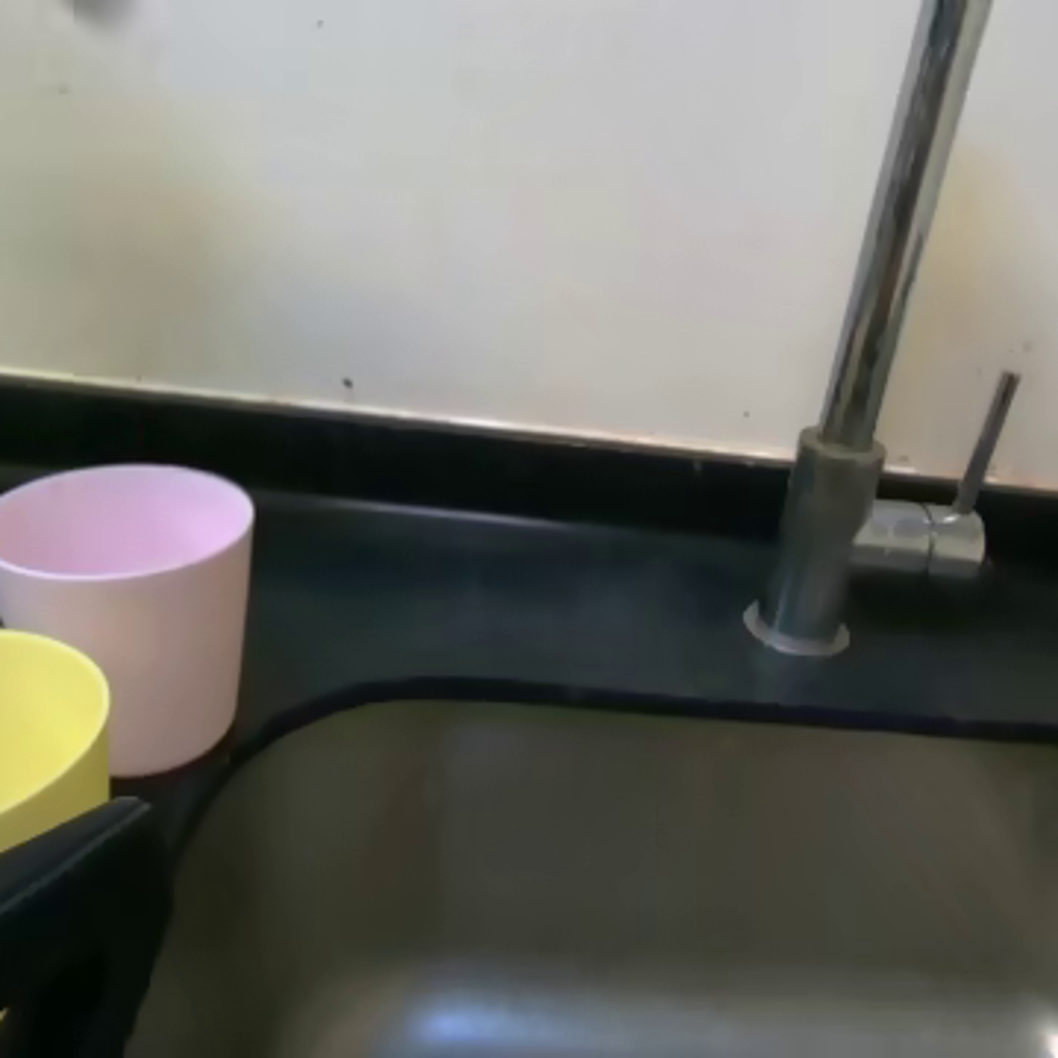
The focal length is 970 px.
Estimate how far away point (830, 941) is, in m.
0.427
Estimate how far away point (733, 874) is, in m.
0.410
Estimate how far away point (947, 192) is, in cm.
44.3
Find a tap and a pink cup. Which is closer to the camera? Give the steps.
Tap: pixel (836, 518), depth ≈ 39.0 cm
Pink cup: pixel (113, 545), depth ≈ 31.7 cm
Depths: 31.7 < 39.0
Closer to the camera: pink cup
